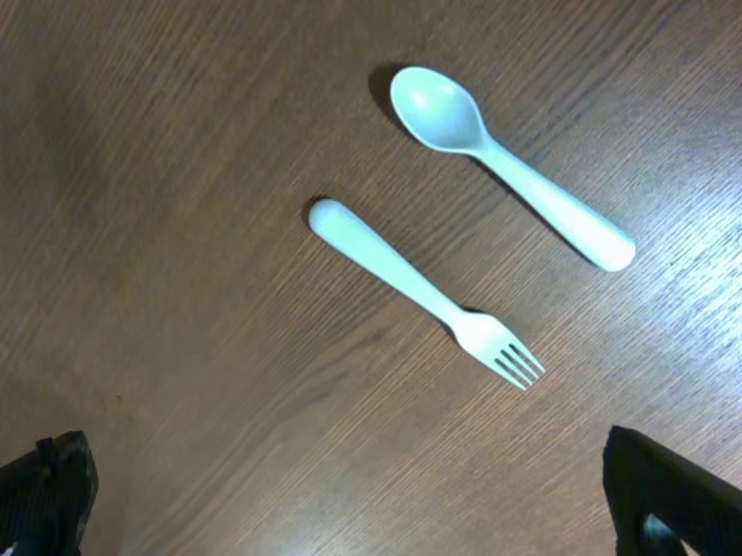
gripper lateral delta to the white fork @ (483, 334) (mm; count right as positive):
+85
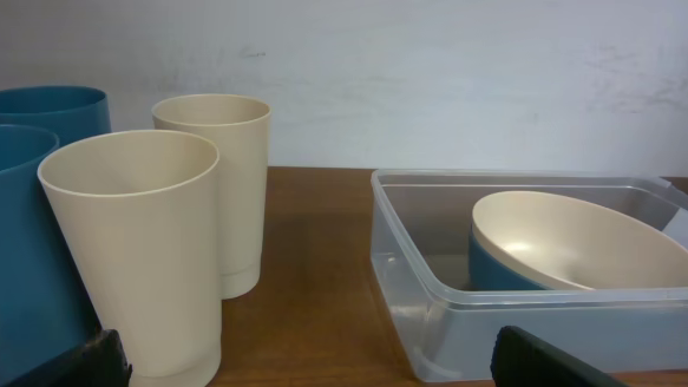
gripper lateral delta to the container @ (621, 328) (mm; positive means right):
+211
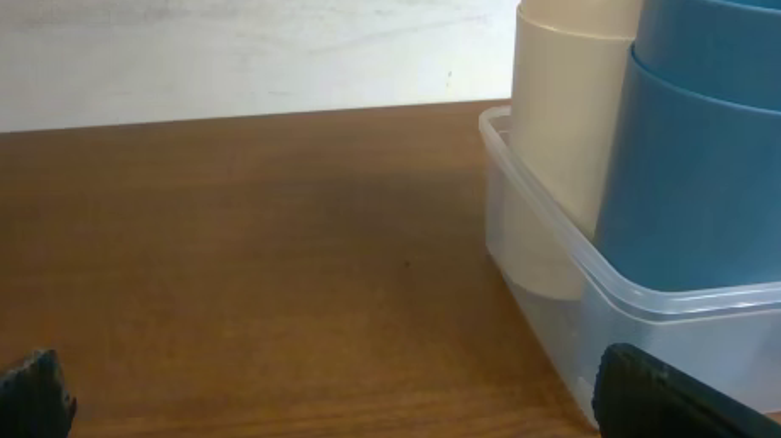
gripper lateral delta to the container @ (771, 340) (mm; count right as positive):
+188
